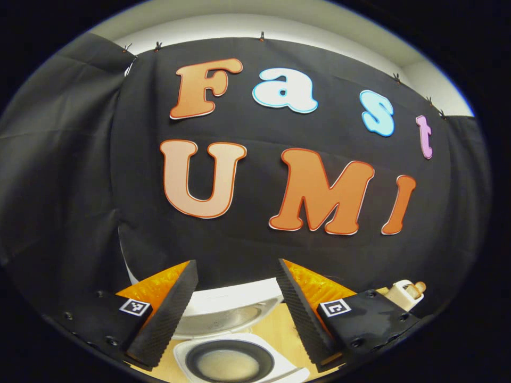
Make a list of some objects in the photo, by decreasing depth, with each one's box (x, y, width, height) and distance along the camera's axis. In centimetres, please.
orange letter: [160, 140, 86, 79]; 57.8 cm
orange letter: [170, 58, 73, 62]; 52.8 cm
orange letter: [269, 148, 105, 87]; 52.3 cm
light blue letter: [252, 68, 66, 45]; 47.6 cm

